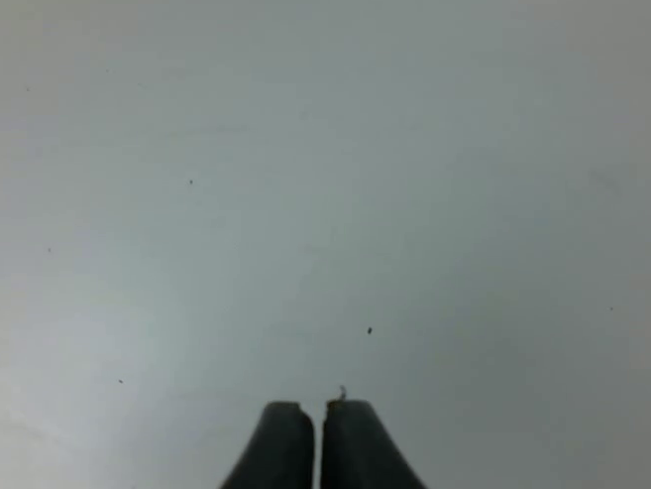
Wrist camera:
* **depth at point x=238, y=343 (millimeters):** 217
* **point x=36, y=377 distance to camera (millimeters):** 210
* **distance from camera to point x=241, y=21 (millimeters):** 225
